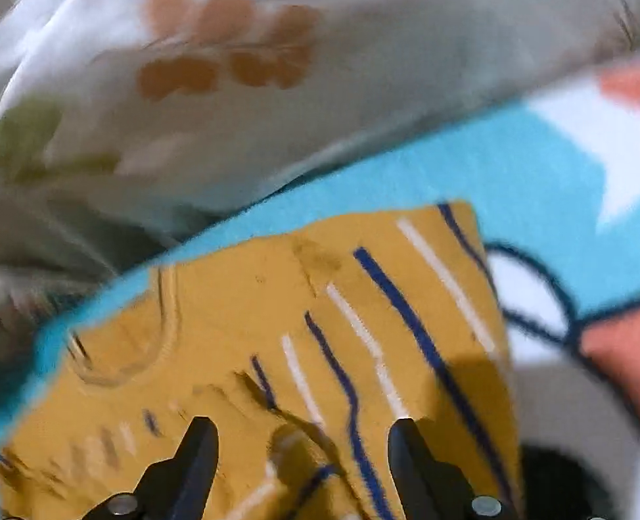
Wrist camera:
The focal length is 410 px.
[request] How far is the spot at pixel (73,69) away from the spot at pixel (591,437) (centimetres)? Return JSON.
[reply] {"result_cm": 26.7}
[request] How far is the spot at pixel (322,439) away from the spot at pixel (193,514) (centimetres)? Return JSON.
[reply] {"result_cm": 8.4}
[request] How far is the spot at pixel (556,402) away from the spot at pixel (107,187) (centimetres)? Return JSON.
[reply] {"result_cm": 26.1}
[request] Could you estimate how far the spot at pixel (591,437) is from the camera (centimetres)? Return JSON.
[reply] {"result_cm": 12.6}
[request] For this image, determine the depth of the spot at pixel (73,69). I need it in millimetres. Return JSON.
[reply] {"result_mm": 140}
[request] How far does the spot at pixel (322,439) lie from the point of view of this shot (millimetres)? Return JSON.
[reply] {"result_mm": 153}
